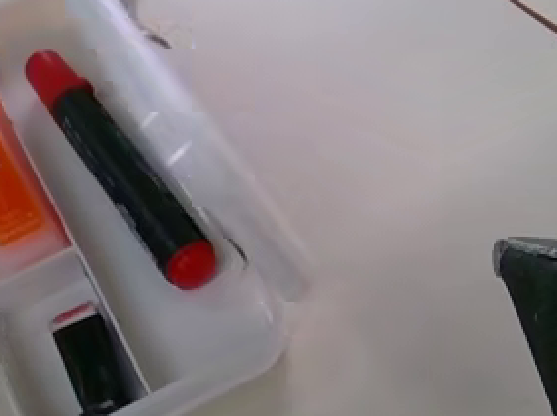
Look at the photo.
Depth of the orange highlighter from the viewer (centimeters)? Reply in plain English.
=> I'd estimate 26.7 centimetres.
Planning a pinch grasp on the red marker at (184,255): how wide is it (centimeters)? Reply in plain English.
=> Approximately 1.7 centimetres.
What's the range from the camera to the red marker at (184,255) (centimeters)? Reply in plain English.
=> It's about 23.8 centimetres away.
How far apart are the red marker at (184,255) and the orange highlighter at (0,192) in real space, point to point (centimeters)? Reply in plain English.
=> Somewhere around 7.3 centimetres.
